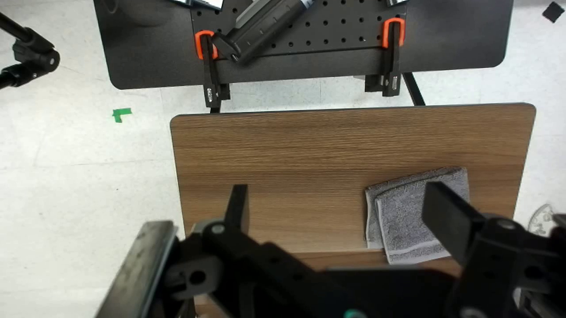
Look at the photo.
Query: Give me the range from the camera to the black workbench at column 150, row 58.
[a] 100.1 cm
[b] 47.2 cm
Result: b
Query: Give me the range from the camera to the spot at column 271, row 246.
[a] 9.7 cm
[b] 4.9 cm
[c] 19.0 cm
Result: a
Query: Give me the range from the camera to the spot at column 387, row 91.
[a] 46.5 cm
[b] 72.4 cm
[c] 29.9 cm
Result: a
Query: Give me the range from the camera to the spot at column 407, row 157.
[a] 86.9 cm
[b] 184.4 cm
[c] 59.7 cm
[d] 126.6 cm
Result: c
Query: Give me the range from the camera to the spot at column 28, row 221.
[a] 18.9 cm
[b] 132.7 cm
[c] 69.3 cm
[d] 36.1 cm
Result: b
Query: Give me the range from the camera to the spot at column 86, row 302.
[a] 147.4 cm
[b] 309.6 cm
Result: a
